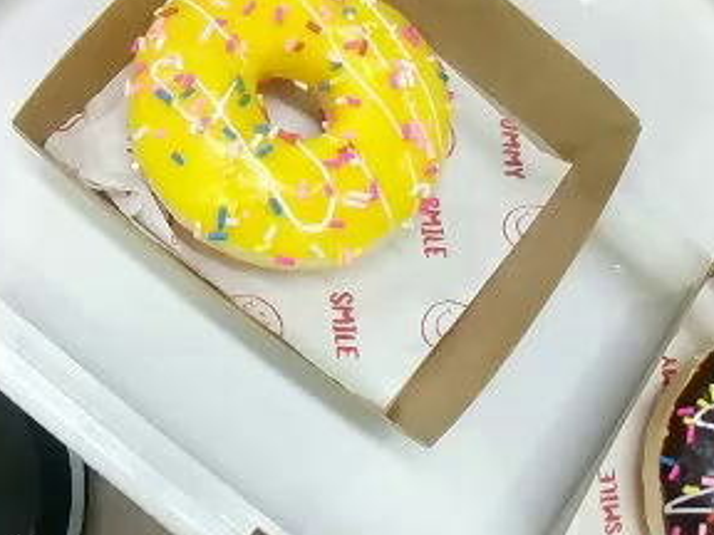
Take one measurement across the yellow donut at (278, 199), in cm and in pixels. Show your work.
Physical span ~ 9.0 cm
Edges: (130, 112), (449, 112)
Span in the image = 449 - 130 = 319 px
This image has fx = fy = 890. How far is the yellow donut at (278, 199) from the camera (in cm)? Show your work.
Depth = focal length * physical span / span in the image = 890 * 9.0 / 319 = 25.1 cm
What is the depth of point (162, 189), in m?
0.234
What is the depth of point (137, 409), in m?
0.243
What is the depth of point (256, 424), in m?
0.250
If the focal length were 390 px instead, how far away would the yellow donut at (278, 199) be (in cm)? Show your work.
Depth = focal length * physical span / span in the image = 390 * 9.0 / 319 = 11.0 cm
